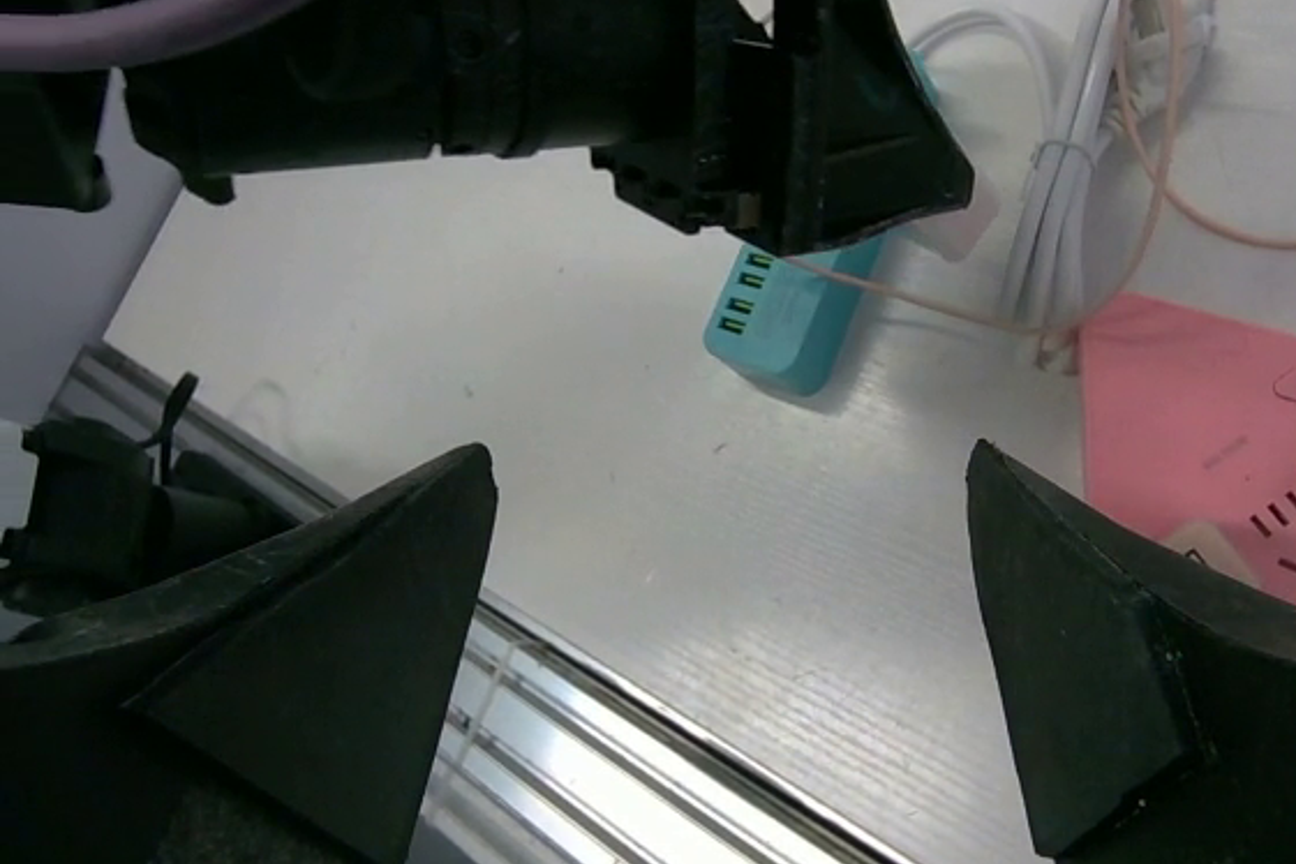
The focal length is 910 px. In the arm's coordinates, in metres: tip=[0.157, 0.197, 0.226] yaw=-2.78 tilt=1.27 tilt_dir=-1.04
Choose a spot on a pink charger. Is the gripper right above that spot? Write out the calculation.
Pink charger: at (1209, 410)
Going straight down, the gripper lands at: (1023, 596)
Gap right in the image ~ 0.072 m
Gap up in the image ~ 0.051 m
Image right, in the arm's axes = (cos(yaw), sin(yaw)) = (cos(-2.78), sin(-2.78)) = (-0.935, -0.354)
Image up, in the arm's axes = (-sin(yaw), cos(yaw)) = (0.354, -0.935)
Move = gap right * image right + gap up * image up = 0.072 * (-0.935, -0.354) + 0.051 * (0.354, -0.935) = (-0.049, -0.073) m
Target = tip + move = (0.157, 0.197) + (-0.049, -0.073) = (0.108, 0.124) m
Length of the move = sqrt((-0.049)**2 + (-0.073)**2) = 0.088 m
Lined up (within 0.02 m)? 0.088 >= 0.02, so no
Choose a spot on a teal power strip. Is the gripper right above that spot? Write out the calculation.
Teal power strip: at (777, 329)
Going straight down, the gripper lands at: (1023, 596)
Gap right in the image ~ -0.086 m
Gap up in the image ~ 0.111 m
Image right, in the arm's axes = (cos(yaw), sin(yaw)) = (cos(-2.78), sin(-2.78)) = (-0.935, -0.354)
Image up, in the arm's axes = (-sin(yaw), cos(yaw)) = (0.354, -0.935)
Move = gap right * image right + gap up * image up = -0.086 * (-0.935, -0.354) + 0.111 * (0.354, -0.935) = (0.120, -0.073) m
Target = tip + move = (0.157, 0.197) + (0.120, -0.073) = (0.277, 0.124) m
Length of the move = sqrt(0.120**2 + (-0.073)**2) = 0.140 m
Lined up (within 0.02 m)? 0.140 >= 0.02, so no
